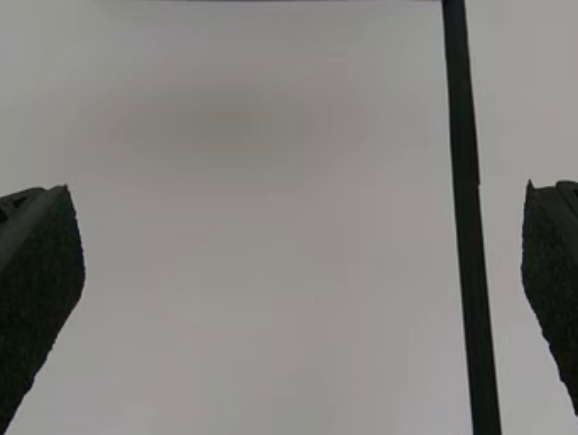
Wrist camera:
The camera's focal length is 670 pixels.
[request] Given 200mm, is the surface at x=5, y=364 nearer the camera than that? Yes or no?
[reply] Yes.
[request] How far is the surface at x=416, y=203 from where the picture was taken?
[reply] About 458mm.
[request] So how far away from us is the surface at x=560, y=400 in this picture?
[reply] About 411mm.
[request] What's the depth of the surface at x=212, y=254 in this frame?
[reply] About 452mm.
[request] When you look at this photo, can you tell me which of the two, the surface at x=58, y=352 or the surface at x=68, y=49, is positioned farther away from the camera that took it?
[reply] The surface at x=68, y=49.
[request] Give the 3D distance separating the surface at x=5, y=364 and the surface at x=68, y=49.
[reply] About 460mm.
